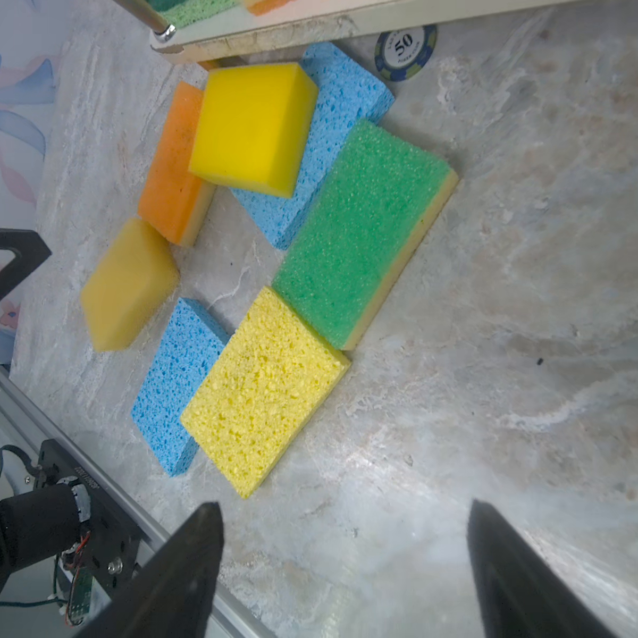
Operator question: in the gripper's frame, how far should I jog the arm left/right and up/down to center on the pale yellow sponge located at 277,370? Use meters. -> Go 0.042m left and 0.049m down.
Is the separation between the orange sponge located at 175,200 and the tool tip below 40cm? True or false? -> true
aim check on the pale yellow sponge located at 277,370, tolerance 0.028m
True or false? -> false
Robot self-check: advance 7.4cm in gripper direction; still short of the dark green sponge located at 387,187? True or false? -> true
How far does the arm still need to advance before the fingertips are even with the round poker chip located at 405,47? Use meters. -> Close to 0.208m.
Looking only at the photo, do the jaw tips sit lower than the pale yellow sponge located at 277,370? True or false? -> True.
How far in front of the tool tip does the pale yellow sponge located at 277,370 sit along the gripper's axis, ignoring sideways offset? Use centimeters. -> 13.8cm from the fingertips.
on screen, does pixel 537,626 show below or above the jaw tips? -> Pixel 537,626 appears below the jaw tips in the shot.
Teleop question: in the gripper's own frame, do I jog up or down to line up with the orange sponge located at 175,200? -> Move the gripper up.
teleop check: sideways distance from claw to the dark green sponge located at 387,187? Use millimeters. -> Just about 27mm right.
